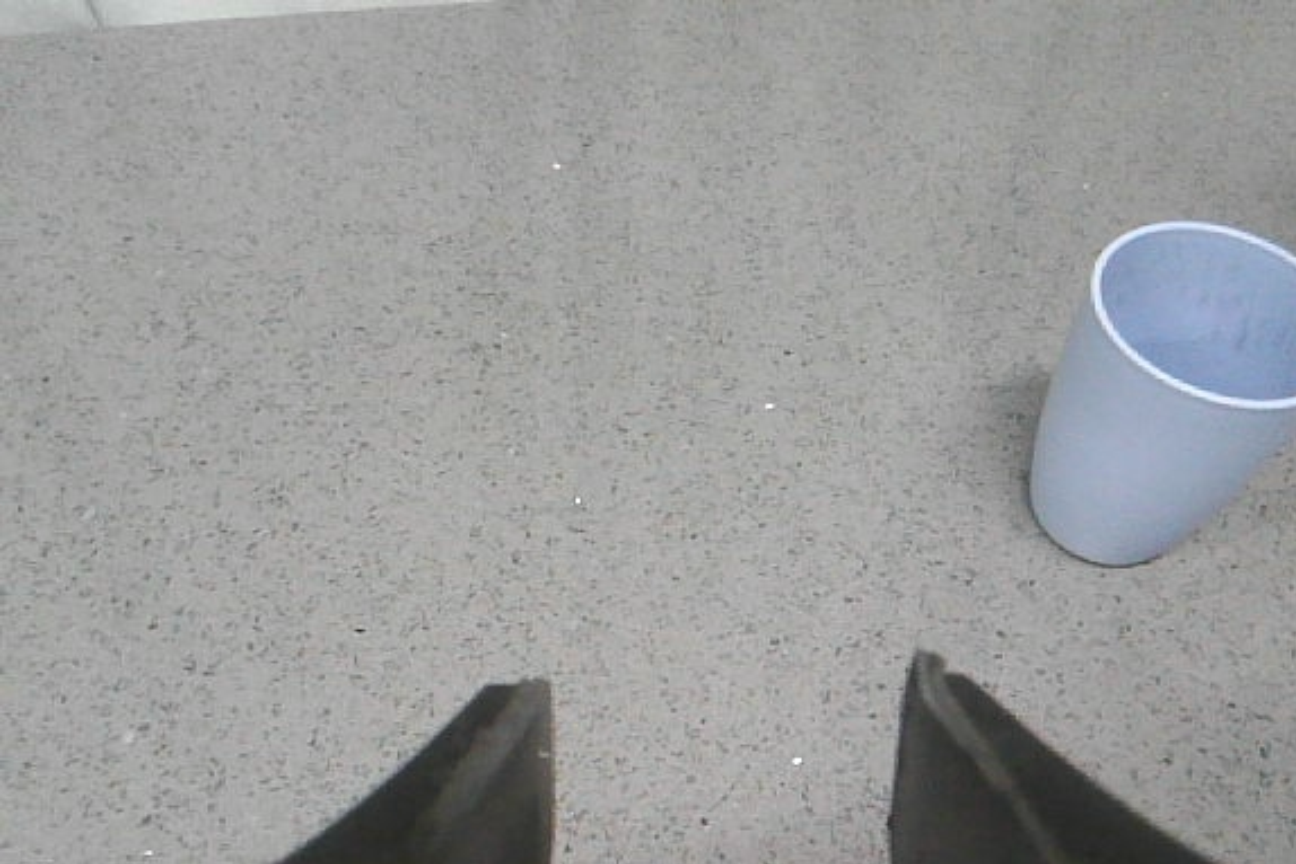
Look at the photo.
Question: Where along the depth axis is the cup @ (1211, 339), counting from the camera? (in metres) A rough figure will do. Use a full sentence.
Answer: In this image, the depth of the cup @ (1211, 339) is roughly 0.38 m.

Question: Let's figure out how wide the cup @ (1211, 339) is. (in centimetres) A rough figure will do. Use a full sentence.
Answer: A grasp on the cup @ (1211, 339) requires a jaw opening of about 7 cm.

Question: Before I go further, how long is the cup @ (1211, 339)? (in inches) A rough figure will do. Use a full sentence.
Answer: Lengthwise, the cup @ (1211, 339) comes in at around 5 in.

